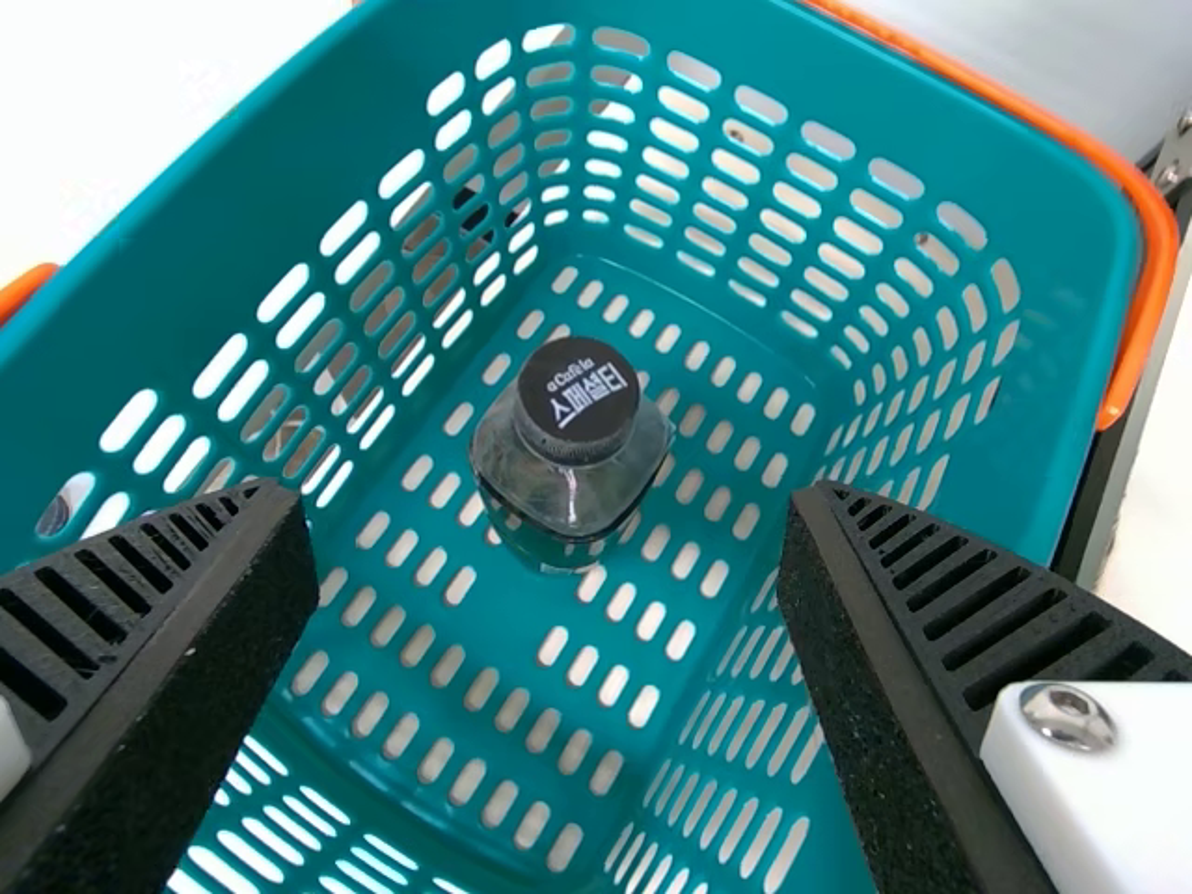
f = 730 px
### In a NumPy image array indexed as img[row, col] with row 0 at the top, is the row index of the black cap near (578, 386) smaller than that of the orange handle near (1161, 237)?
no

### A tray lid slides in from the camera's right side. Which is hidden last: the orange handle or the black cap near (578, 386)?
the black cap

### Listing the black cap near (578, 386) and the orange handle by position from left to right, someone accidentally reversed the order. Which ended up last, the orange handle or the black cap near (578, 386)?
the black cap

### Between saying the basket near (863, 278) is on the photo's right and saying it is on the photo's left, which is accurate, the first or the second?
the first

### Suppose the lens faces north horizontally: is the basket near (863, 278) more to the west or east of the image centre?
east

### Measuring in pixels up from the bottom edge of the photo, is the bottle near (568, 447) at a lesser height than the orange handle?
yes

